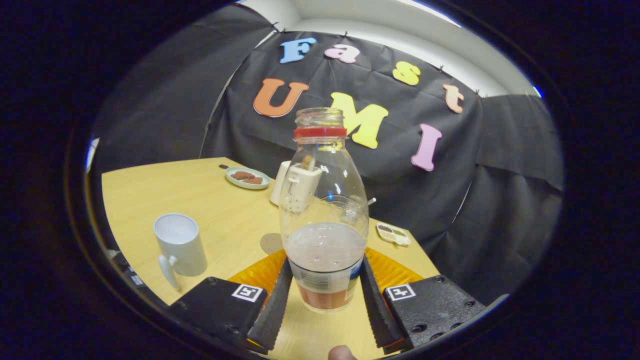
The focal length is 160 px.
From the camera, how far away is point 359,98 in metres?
0.80

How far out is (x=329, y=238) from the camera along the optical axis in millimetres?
88

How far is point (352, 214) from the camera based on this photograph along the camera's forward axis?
90 mm

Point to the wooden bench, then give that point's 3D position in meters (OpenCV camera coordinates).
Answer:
[200, 200], at (-0.356, 0.047, 0.368)

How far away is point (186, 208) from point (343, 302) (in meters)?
0.43

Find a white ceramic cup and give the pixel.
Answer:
[179, 244]

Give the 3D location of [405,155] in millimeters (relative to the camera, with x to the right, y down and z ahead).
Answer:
(433, -188, 793)

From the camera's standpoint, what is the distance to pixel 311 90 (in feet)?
2.68

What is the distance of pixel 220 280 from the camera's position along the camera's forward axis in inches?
2.50

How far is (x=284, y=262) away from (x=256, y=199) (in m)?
0.42

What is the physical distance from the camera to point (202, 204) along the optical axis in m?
0.35

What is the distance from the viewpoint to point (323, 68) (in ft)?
2.62

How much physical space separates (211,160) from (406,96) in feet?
4.01

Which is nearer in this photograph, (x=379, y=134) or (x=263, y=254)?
(x=263, y=254)

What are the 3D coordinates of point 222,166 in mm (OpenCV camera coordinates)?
(-499, -109, 685)

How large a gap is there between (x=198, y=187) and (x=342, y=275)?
1.810 feet

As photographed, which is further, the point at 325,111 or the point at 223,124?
the point at 223,124

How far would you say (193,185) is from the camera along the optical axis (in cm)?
42.9

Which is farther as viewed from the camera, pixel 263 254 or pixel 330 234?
pixel 263 254
